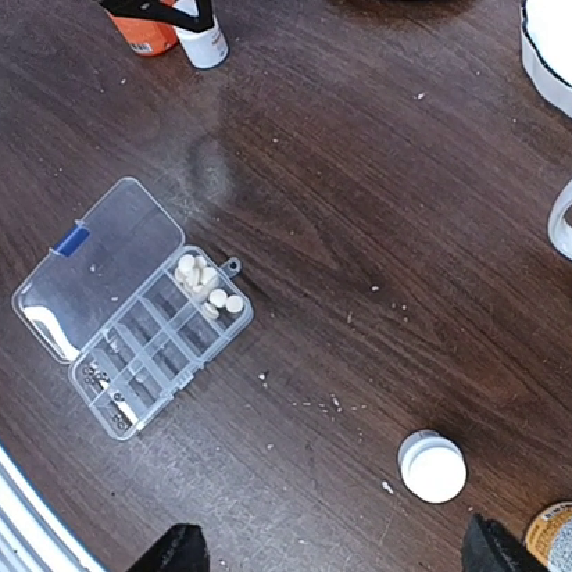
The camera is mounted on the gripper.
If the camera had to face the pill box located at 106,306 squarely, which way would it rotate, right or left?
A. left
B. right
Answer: A
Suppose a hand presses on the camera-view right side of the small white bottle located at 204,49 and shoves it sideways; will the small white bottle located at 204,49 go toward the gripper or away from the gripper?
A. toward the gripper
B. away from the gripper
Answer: B
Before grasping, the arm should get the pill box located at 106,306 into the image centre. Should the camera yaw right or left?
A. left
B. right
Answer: A
